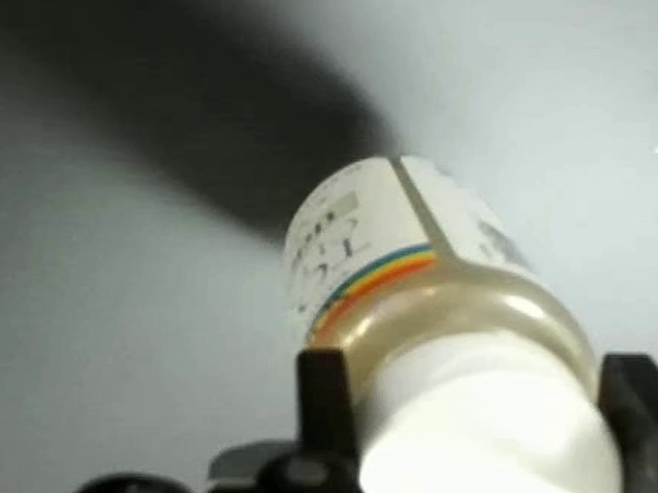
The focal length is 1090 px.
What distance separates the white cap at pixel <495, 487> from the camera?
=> About 15.8cm.
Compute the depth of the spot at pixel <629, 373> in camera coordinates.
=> About 15.7cm.
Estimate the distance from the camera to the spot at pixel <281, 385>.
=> About 32.4cm.
